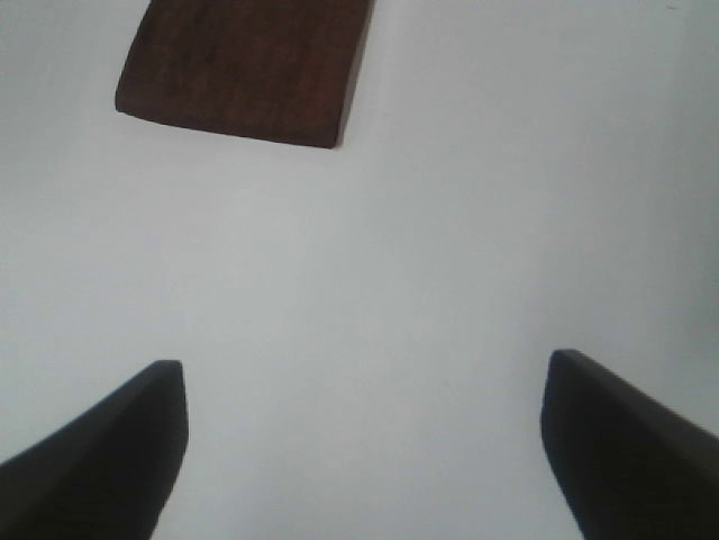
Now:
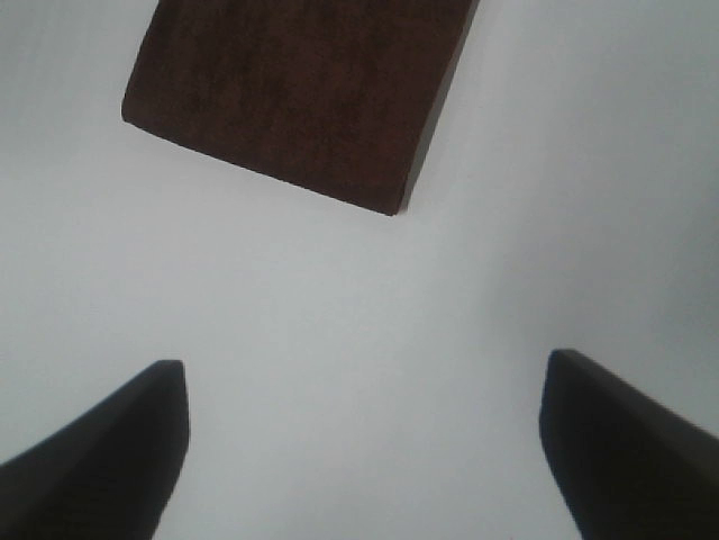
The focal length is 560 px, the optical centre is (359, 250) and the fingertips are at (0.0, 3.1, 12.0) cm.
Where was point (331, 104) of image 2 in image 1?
[278, 74]
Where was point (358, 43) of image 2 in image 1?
[295, 28]
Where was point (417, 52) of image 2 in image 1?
[338, 29]
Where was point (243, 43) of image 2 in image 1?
[209, 41]
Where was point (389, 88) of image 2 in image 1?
[320, 56]
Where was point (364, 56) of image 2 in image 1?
[300, 37]
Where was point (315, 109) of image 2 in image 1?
[265, 80]
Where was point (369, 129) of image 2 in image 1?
[307, 87]
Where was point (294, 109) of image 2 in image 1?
[251, 82]
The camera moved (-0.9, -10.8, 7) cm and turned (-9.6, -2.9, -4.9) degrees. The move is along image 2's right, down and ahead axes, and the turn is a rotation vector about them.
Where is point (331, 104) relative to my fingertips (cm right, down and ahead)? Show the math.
Match in image 1: (278, 74)
Lens distortion: small
Without the rotation = (278, 74) rotated by (9.6, 2.9, 4.9) degrees = (323, -40)
Parallax in y = -40 - 104 = -144 px
Pixels from centre = -40 - 250 = -290 px
Depth = (focal length · move down - pixels from centre · move ahead) / parallax = (560 · (-10.8) - (-290) · 7) / (-144) = (-6048 - (-2030)) / (-144) = -4018 / (-144) = 27.9 cm
Right of the camera = (x - centre x) · depth / focal length = (331 - 359) · 27.9 / 560 = -1.4 cm
Down from the camera = (y - centre y) · depth / focal length = (104 - 250) · 27.9 / 560 = -7.3 cm
Offset = (right, down, depth) - fingertips = (-1.4, -7.3, 27.9) - (0.0, 3.1, 12.0) = (-1.4, -10.4, 15.9) cm
Between the fingers? no
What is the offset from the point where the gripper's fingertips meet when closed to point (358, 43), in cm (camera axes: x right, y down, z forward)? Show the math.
Match in image 1: (295, 28)
Lens distortion: small
Without the rotation = (295, 28) rotated by (9.6, 2.9, 4.9) degrees = (344, -92)
Parallax in y = -92 - 43 = -135 px
Pixels from centre = -92 - 250 = -342 px
Depth = (focal length · move down - pixels from centre · move ahead) / parallax = (560 · (-10.8) - (-342) · 7) / (-135) = (-6048 - (-2394)) / (-135) = -3654 / (-135) = 27.1 cm
Right of the camera = (x - centre x) · depth / focal length = (358 - 359) · 27.1 / 560 = 0.0 cm
Down from the camera = (y - centre y) · depth / focal length = (43 - 250) · 27.1 / 560 = -10.0 cm
Offset = (right, down, depth) - fingertips = (0.0, -10.0, 27.1) - (0.0, 3.1, 12.0) = (0.0, -13.1, 15.1) cm
Between the fingers? no
